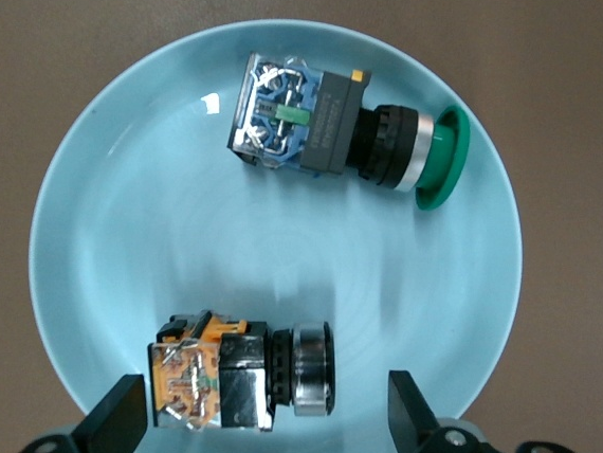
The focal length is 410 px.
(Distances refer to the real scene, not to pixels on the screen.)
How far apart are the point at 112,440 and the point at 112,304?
6.0 cm

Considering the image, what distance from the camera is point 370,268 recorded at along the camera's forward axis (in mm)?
175

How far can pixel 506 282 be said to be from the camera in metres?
0.163

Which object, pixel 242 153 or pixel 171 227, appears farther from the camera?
pixel 171 227

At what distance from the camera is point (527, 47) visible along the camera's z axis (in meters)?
0.168

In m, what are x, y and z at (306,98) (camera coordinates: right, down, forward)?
(0.002, -0.042, 0.136)

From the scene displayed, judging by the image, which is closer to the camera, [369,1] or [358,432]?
[369,1]

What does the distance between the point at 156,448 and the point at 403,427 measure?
0.337 feet

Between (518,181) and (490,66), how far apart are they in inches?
1.95

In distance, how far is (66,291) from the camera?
0.520ft

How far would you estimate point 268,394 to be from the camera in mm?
148

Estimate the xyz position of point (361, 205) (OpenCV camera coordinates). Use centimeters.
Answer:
(2.5, -0.8, 17.0)

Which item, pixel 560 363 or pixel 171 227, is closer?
pixel 171 227

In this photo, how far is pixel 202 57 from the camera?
148mm

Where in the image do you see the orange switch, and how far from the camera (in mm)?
[240,375], 145 mm

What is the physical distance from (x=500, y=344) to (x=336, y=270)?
0.234ft

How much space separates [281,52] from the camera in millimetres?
152

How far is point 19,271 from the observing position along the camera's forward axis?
0.166 meters
